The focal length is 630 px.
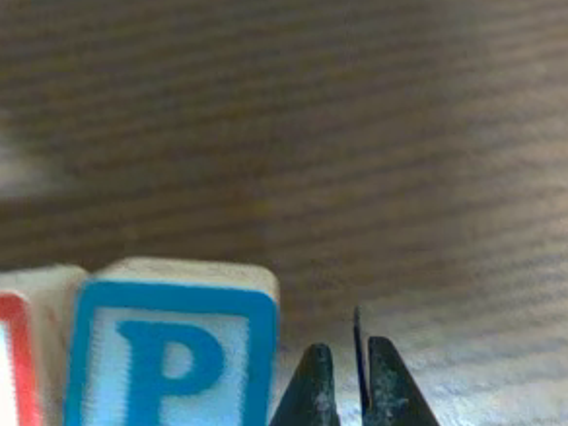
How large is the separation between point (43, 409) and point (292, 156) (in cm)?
6.1

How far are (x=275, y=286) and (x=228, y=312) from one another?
0.100 feet

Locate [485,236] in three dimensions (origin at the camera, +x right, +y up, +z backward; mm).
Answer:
(41, -5, -126)

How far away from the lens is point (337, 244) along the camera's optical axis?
0.412ft

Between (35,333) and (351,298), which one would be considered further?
(351,298)

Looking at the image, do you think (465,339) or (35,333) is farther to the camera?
(465,339)

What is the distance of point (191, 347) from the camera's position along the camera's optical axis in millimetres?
95

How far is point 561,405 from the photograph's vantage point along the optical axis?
127 mm

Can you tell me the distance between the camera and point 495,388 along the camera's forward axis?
12.7cm

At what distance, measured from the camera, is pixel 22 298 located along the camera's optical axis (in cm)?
9.5

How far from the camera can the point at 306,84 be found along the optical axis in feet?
0.41

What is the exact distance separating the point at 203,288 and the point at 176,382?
1.4 centimetres

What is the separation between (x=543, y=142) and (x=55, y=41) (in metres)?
0.10

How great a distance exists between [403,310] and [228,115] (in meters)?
0.05

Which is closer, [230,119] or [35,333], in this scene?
[35,333]

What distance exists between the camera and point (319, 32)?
0.408 feet

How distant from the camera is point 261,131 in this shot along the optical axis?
125 millimetres

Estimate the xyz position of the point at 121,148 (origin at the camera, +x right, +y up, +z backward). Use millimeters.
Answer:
(-31, 13, -125)

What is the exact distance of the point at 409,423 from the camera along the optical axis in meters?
0.07

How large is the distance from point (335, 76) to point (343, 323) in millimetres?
49

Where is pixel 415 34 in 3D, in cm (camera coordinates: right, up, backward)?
(2.7, 3.6, -12.5)
